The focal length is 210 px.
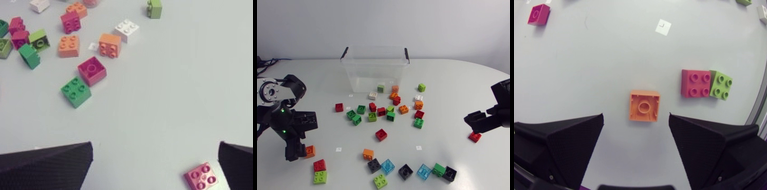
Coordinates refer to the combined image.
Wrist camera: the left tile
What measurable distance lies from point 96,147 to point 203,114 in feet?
0.531

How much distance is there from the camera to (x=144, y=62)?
33.3 centimetres

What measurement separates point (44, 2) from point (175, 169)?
40.2cm

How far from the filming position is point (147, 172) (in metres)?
0.251

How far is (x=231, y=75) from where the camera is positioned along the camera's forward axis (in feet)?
1.058

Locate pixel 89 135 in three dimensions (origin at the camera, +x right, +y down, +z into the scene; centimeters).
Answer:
(-5.2, 5.4, 27.5)

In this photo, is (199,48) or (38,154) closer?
(38,154)

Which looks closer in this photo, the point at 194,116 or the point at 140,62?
the point at 194,116

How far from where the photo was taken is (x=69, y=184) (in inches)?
3.21

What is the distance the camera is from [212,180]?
226 millimetres

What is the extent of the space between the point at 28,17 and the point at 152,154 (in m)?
0.373

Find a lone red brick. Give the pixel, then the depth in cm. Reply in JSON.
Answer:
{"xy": [200, 178], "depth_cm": 22.7}

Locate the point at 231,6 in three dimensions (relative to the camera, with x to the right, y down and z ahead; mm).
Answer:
(250, -219, 422)

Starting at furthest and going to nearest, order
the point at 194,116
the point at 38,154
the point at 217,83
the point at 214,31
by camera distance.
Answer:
1. the point at 214,31
2. the point at 217,83
3. the point at 194,116
4. the point at 38,154

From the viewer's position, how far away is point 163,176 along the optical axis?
248 millimetres

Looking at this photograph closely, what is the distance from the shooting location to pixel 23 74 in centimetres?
32.1

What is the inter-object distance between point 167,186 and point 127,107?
12.3 cm

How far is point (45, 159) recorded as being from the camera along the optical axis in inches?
2.62
